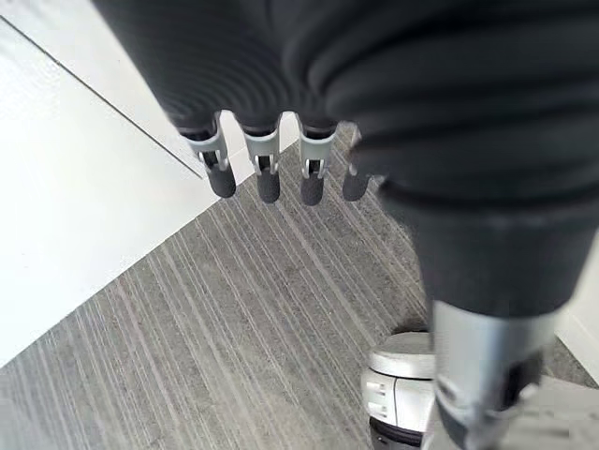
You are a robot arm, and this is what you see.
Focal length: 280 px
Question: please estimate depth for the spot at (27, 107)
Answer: 14 in

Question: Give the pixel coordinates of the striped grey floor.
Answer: (234, 309)

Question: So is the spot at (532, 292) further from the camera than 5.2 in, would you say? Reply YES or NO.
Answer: NO

